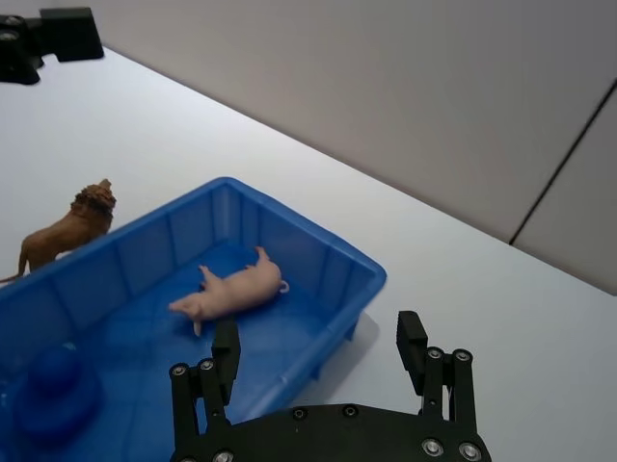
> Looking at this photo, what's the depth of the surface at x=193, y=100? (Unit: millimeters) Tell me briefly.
Looks like 591 mm.
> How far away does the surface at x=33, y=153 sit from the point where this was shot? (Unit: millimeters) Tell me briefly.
Roughly 457 mm from the viewpoint.
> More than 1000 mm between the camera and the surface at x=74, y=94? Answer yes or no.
No
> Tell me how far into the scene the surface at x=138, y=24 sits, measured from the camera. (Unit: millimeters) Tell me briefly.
It's about 654 mm away.
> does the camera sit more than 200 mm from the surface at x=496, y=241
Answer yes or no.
Yes
